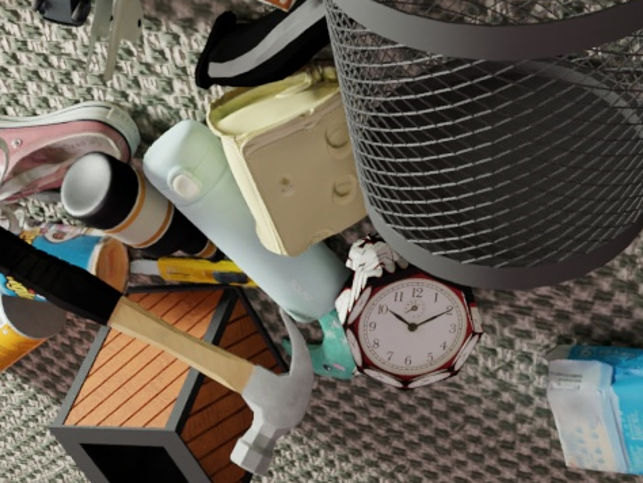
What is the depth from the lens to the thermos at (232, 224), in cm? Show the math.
Opposite edges: (160, 136), (333, 308)
Actual span across the view ~ 20.3 cm
Apparent span = sqrt((333 - 160)**2 + (308 - 136)**2) = 244 px
Focal length ~ 1240 px
Distance from the camera = focal length * actual span / apparent span = 1240 * 20.3 / 244 = 103.2 cm
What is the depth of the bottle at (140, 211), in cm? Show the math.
Opposite edges: (65, 174), (221, 255)
Actual span across the view ~ 14.9 cm
Apparent span = sqrt((221 - 65)**2 + (255 - 174)**2) = 176 px
Distance from the camera = focal length * actual span / apparent span = 1240 * 14.9 / 176 = 105.0 cm
